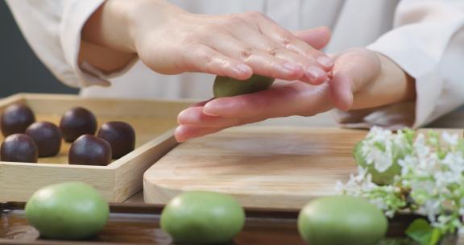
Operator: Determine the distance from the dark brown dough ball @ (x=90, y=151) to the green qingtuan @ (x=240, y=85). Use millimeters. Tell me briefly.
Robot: Roughly 120 millimetres in a straight line.
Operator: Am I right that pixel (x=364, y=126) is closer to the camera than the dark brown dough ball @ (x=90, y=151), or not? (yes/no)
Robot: no
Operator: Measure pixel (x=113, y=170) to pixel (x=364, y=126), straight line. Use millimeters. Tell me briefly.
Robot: Estimated: 299 millimetres.
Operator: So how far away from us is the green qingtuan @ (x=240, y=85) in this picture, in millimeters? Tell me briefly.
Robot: About 862 millimetres.
